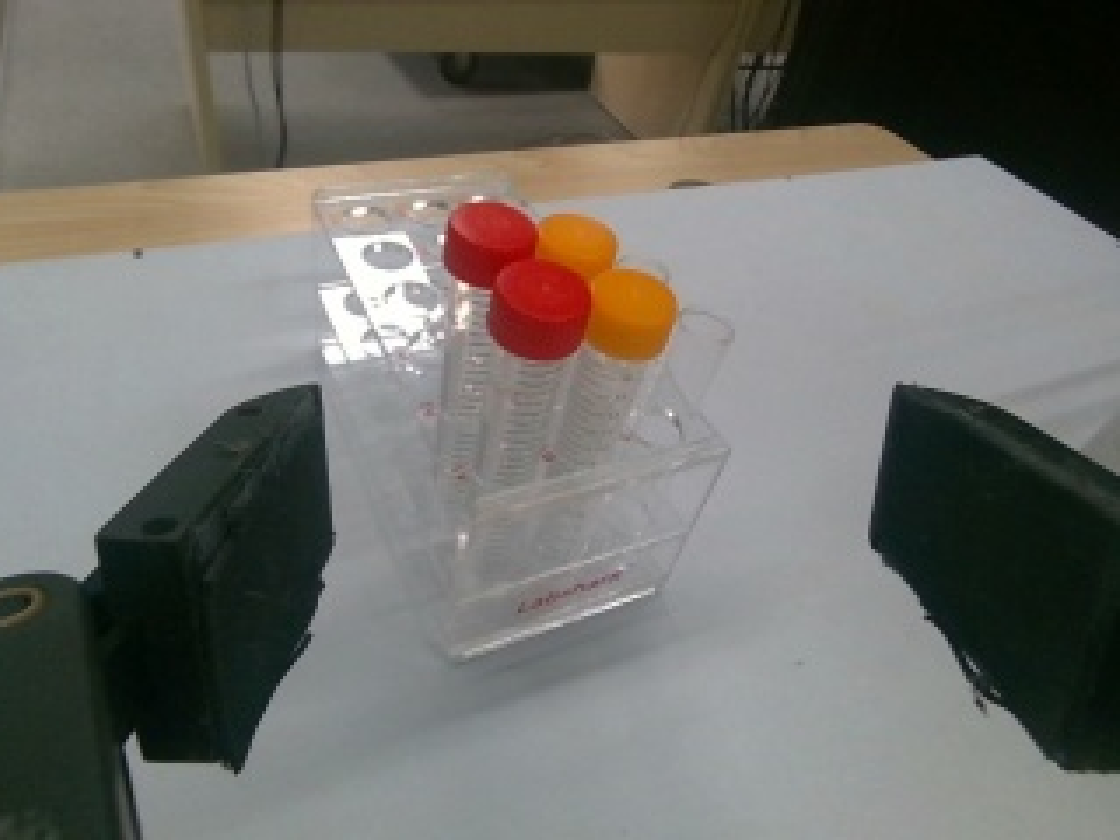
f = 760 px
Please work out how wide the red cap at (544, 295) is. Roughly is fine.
Side to side, the width of the red cap at (544, 295) is about 2 cm.

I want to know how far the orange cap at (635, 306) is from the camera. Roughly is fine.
From where the picture was taken, the orange cap at (635, 306) is about 17 cm away.

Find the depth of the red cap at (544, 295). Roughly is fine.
The estimated depth of the red cap at (544, 295) from the camera is 16 cm.

